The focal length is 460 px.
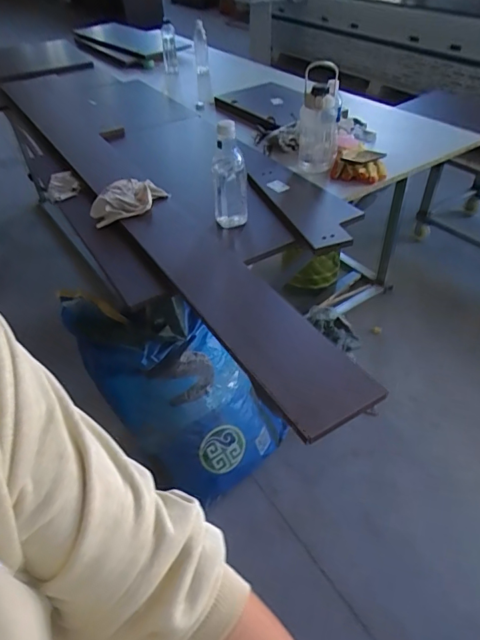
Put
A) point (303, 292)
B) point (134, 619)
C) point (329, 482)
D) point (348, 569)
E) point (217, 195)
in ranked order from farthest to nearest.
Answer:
point (303, 292) > point (329, 482) > point (348, 569) > point (217, 195) > point (134, 619)

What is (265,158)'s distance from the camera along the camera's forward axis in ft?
5.27

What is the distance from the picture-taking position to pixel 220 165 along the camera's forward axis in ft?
3.71

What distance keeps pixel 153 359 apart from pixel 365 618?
0.96 m

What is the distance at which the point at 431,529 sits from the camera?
4.676 feet

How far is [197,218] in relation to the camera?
124.5cm

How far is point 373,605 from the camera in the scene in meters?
1.33

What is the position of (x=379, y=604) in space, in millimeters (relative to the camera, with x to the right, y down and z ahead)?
(403, 820, 1320)

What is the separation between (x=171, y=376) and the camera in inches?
51.36

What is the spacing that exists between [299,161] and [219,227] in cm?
48.1

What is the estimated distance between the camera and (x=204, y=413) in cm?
136.0

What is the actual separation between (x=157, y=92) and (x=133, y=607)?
227.6cm

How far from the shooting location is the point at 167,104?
6.806 feet

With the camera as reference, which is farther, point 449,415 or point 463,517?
point 449,415

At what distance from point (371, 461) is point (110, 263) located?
110.2 cm

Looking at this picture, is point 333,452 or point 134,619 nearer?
point 134,619

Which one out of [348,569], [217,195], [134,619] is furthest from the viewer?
[348,569]

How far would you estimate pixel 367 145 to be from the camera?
64.44 inches

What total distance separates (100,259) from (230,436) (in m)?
0.64

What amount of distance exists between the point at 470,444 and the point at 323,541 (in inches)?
24.43

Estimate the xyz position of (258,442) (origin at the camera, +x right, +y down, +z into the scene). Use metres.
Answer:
(0.058, 0.386, 1.445)

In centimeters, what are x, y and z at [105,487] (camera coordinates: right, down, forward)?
(-8.2, 10.2, 28.0)

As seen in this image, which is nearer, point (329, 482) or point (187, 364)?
point (187, 364)
